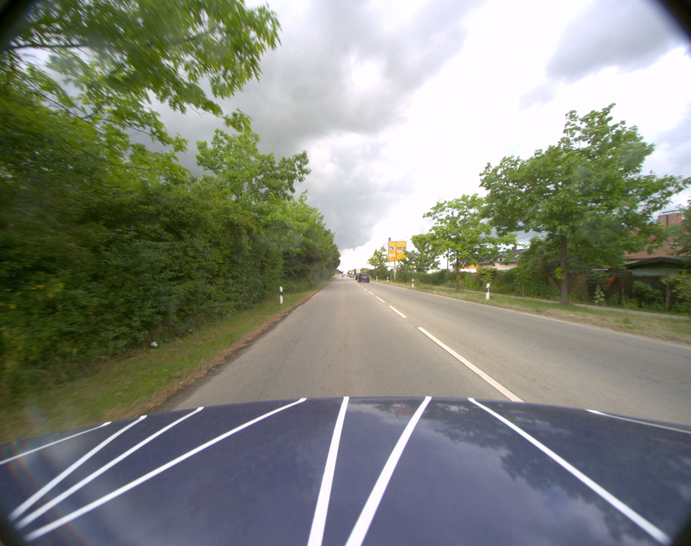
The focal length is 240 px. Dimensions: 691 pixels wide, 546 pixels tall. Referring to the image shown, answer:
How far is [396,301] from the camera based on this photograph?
13616 mm

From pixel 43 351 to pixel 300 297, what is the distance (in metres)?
13.3

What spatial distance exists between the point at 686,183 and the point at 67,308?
15.4 m

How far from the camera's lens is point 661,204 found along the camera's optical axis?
787 centimetres

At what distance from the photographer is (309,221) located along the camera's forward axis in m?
21.6

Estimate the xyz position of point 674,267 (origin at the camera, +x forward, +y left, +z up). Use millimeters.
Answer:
(12030, -16253, 417)

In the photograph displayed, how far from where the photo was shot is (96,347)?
399cm

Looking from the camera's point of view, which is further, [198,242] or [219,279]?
[219,279]

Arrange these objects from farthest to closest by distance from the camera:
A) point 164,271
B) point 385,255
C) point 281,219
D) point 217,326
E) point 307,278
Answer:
point 385,255, point 307,278, point 281,219, point 217,326, point 164,271

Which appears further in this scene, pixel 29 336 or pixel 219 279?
pixel 219 279

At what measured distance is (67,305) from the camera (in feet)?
10.6

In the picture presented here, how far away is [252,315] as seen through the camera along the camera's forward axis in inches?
388

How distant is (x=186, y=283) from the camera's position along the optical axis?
21.2 feet

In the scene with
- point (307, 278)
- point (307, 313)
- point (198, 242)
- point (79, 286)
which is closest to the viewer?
point (79, 286)

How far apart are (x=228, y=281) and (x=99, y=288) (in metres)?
4.64

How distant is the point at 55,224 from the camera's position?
3962 millimetres

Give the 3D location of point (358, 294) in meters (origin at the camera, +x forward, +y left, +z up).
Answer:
(18.53, -0.91, -1.42)

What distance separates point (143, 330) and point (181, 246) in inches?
85.7

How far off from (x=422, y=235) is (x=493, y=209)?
29.2ft

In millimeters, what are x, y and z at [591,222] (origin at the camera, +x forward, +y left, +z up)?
(7798, -7851, 1718)

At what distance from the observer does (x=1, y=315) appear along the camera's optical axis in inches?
124

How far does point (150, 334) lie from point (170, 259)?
5.75 ft

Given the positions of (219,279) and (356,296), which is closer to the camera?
(219,279)
